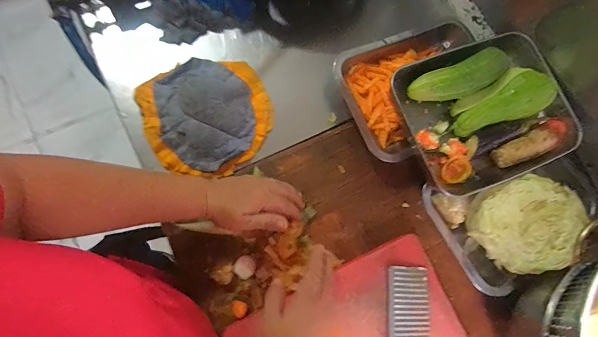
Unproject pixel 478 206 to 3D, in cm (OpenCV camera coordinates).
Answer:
(25.2, 5.3, 44.6)

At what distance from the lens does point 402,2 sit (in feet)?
2.39

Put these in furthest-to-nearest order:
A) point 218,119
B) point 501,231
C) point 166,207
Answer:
point 218,119 → point 501,231 → point 166,207

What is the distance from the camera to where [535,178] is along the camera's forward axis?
0.44m

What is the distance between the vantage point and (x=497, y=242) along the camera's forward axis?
414 millimetres

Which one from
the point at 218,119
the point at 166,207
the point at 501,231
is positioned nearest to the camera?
the point at 166,207

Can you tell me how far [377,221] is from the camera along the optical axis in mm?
484

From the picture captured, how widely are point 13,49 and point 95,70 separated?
130.5 centimetres

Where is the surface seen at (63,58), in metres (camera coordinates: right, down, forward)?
(-1.008, -0.469, 1.364)

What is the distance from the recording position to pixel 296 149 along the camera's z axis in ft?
1.62

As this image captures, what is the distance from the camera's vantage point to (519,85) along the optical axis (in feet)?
1.53

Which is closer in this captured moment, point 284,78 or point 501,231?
point 501,231

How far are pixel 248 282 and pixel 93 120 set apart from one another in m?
1.20

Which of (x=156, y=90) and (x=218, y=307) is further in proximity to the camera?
(x=156, y=90)

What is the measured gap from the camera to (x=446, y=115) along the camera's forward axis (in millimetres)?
498

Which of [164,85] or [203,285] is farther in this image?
[164,85]

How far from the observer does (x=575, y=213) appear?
1.388ft

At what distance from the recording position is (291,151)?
0.49 metres

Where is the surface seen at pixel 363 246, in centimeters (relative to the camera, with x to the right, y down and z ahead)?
(9.5, 11.4, 46.7)

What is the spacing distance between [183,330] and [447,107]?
0.46 m

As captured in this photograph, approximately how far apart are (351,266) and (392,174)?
0.16 metres

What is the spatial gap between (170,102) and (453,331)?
51.9cm

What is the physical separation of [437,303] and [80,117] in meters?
1.43
